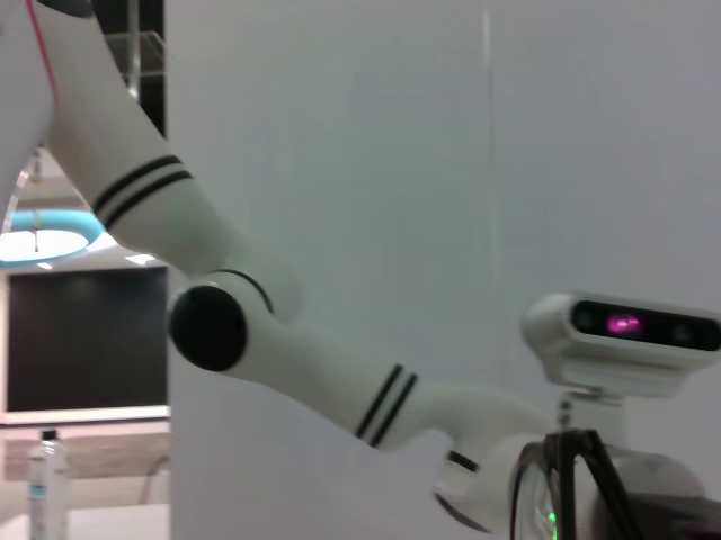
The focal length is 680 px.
Prompt: Determine the distance from the spot at pixel (300, 447) to the spot at pixel (294, 471). (Unit: inches) No need to be exact. Return JSON.
Response: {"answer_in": 1}

Prompt: How far away does the spot at pixel (53, 129) sit from the point where this was shot (inches)? No need to be exact. Return JSON.
Response: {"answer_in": 19}

Prompt: Which sits further from the lens, the spot at pixel (341, 297) or the spot at pixel (356, 401)? Return JSON.
Response: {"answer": "spot at pixel (341, 297)"}

Prompt: How far off is the spot at pixel (300, 447) from whoever took this picture (inches)? No need to be exact. Return JSON.
Response: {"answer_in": 31}

Prompt: Is the camera more than 70 in away from the spot at pixel (623, 213)? Return JSON.
Response: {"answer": false}

Prompt: Measure the spot at pixel (623, 213) to the spot at pixel (53, 129), straight line. (Unit: inches) No need to be exact. Return JSON.
Response: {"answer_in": 24}

Prompt: Would you say the spot at pixel (294, 471) lies more than 44 in from where the camera is? Return JSON.
Response: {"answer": false}

Prompt: Estimate the distance from the camera to the spot at pixel (348, 333). (Unit: inches) No need to be exact. Return JSON.
Response: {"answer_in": 32}

